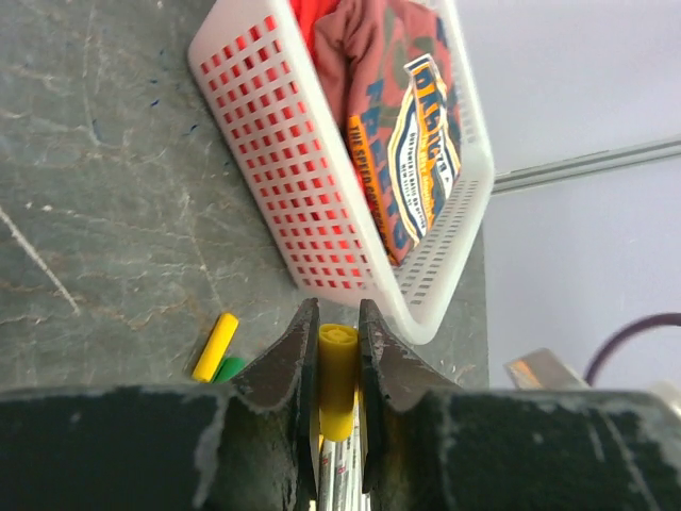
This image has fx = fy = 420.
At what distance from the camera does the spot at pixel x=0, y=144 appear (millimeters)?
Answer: The depth is 177 millimeters.
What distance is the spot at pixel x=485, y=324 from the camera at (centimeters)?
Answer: It's 77.2 centimeters away.
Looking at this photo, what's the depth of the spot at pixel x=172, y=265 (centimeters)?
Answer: The camera is 24.0 centimeters from the spot at pixel x=172, y=265.
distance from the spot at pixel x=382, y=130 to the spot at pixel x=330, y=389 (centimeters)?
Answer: Roughly 22.6 centimeters in a straight line.
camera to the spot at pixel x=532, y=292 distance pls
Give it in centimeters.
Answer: Estimated at 78.7 centimeters.
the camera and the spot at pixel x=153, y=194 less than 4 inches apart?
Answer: No
